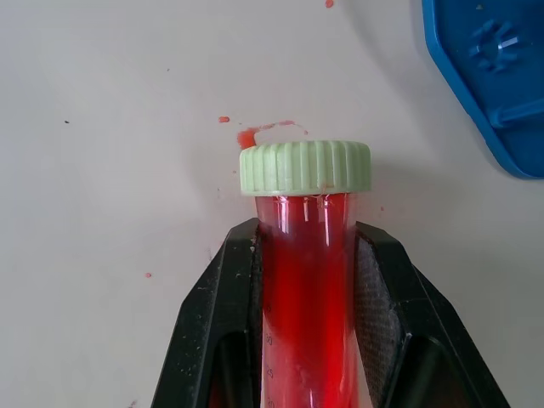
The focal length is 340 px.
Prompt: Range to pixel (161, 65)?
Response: Measured from the camera, pixel (161, 65) is 0.099 metres away.

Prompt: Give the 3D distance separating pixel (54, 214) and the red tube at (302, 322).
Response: The distance of pixel (54, 214) from the red tube at (302, 322) is about 0.078 metres.

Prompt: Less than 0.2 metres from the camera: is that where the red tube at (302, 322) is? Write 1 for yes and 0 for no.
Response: 1

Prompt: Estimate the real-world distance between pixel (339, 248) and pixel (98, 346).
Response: The segment joining pixel (339, 248) and pixel (98, 346) has a length of 0.077 metres.

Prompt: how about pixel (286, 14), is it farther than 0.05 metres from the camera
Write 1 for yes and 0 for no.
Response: 1

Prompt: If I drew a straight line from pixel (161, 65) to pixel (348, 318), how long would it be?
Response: Pixel (161, 65) and pixel (348, 318) are 0.092 metres apart.

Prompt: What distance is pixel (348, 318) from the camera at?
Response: Measured from the camera, pixel (348, 318) is 0.093 metres away.

